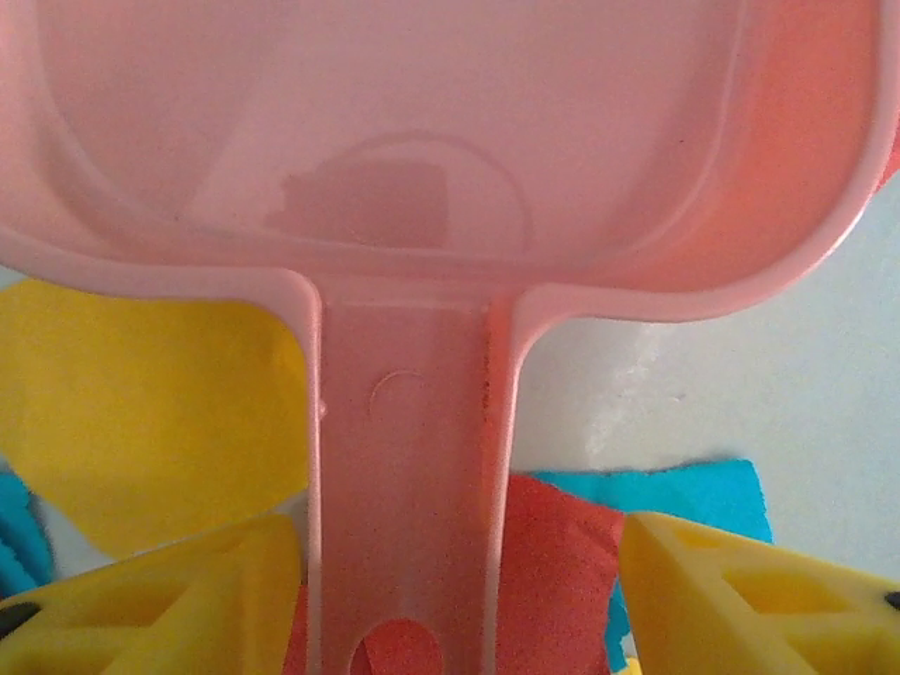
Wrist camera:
If someone pokes the left side of the yellow scrap near (x=141, y=408) from the camera's perspective, does it slide farther or closer with respect to the teal scrap near (x=675, y=492)?
closer
For someone standing across from the camera and looking straight back at it, is the pink dustpan near (x=422, y=141) to the right or left of the yellow scrap near (x=141, y=408)?
left
Imagine wiping the image blank with a sideways stroke beginning at the right border. Does the teal scrap near (x=675, y=492) vanish ahead of the centre point?
yes
Ranking the objects by how close they appear to the image's bottom edge, closest first, does the pink dustpan near (x=422, y=141) rank above the red scrap near (x=556, y=577)?
no
